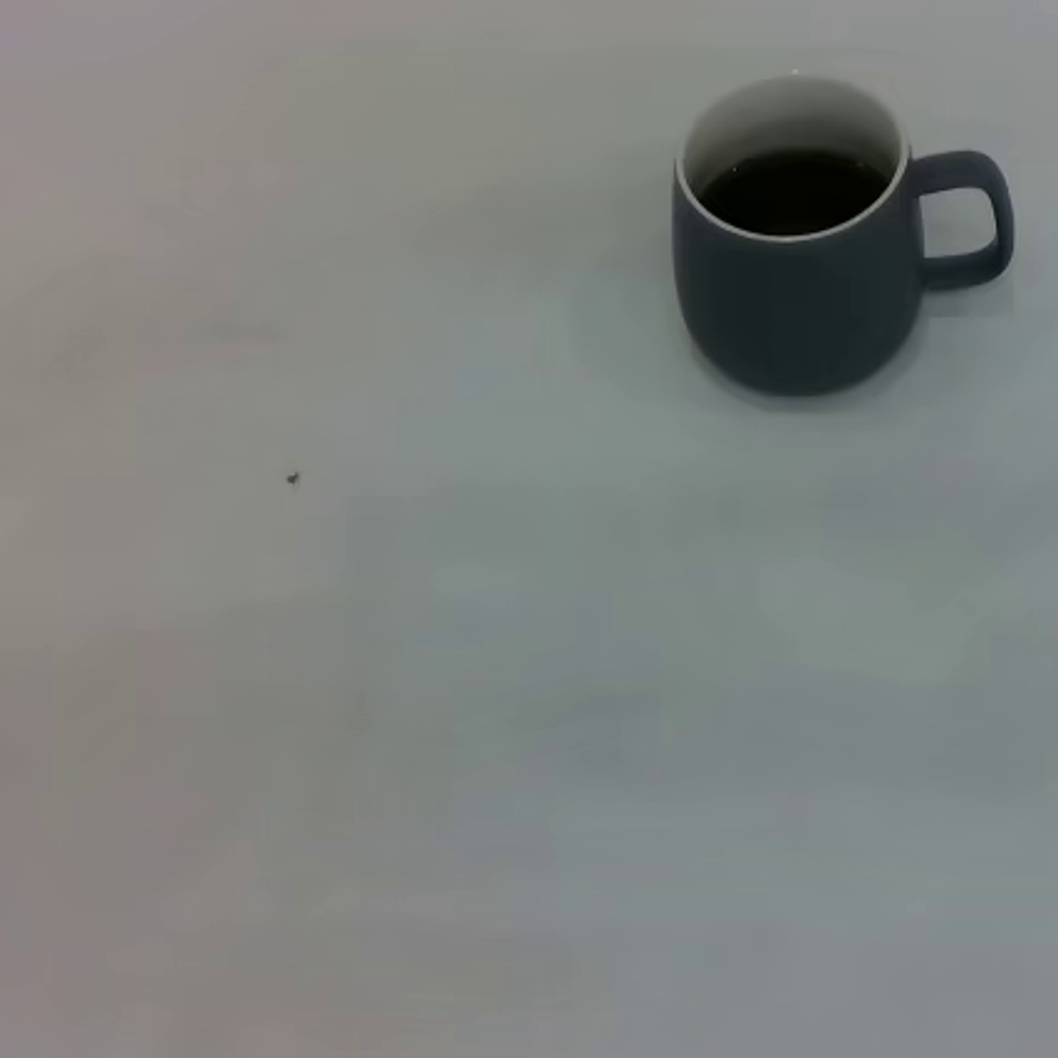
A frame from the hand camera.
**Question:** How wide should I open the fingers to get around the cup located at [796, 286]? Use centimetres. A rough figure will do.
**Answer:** Probably around 11 centimetres.

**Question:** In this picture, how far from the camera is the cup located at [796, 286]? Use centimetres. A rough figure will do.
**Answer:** Roughly 53 centimetres from the viewpoint.

